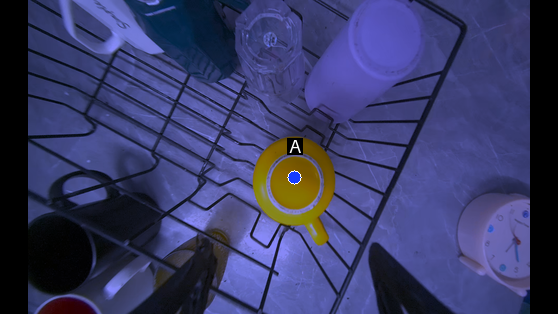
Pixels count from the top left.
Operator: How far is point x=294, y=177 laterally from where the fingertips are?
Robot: Best guess: 0.005 m to the right.
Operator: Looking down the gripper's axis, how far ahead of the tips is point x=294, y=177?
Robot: 0.068 m ahead.
